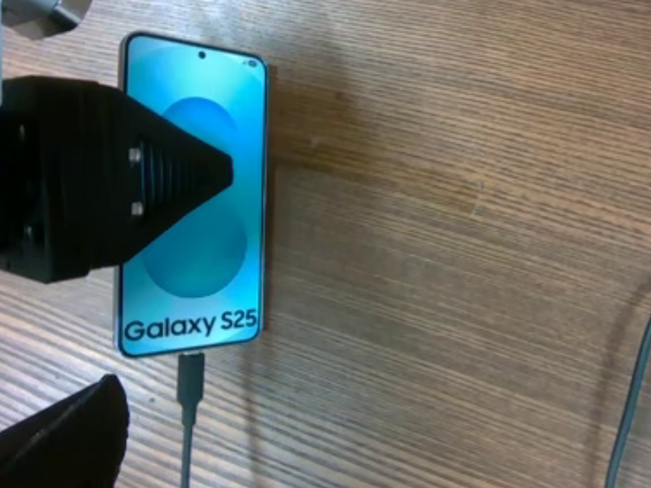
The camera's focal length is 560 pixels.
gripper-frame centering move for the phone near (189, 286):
left by 9.8 centimetres, then down by 7.1 centimetres
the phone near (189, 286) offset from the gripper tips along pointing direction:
15.0 centimetres
